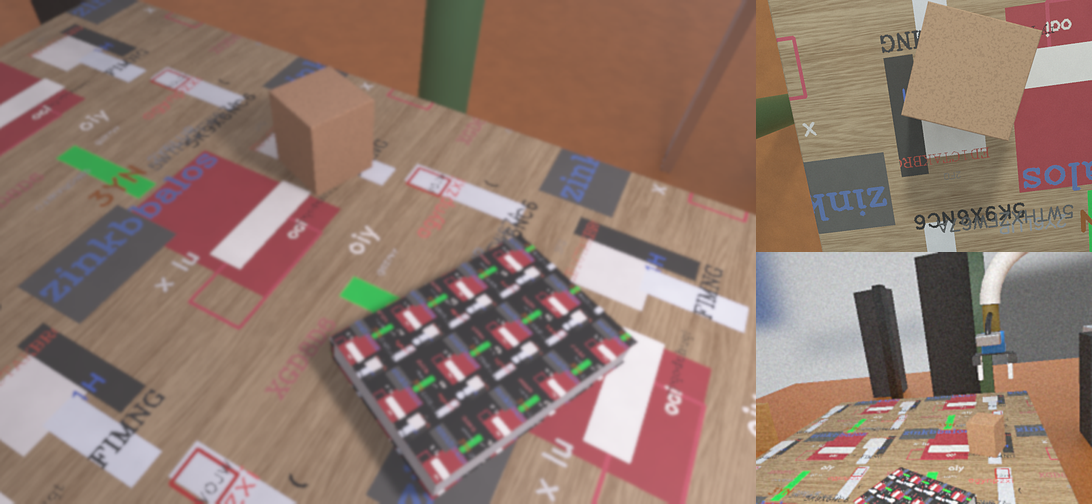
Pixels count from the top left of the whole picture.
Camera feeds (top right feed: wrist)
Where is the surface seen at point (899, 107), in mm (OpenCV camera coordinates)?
(-22, -17, 269)

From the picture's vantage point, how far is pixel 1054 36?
25.6cm

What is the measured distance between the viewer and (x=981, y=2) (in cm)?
25.2

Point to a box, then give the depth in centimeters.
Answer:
(970,71), 18.0 centimeters

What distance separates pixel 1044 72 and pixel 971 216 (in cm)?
15.2

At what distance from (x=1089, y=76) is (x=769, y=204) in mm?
1151

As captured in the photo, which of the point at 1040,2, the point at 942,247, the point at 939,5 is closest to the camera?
the point at 939,5

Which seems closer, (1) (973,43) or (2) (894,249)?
(1) (973,43)

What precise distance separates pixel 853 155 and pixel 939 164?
83mm

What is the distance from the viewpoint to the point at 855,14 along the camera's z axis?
0.254 meters

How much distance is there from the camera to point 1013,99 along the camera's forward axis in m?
0.183

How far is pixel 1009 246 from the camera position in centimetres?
29.4

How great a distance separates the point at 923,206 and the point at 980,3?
194 mm

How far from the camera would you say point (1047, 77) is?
0.263m

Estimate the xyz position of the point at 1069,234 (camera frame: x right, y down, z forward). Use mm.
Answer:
(144, 108, 291)

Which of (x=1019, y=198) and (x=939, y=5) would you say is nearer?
(x=939, y=5)

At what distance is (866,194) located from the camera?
0.935 feet

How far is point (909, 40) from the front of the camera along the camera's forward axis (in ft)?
0.847
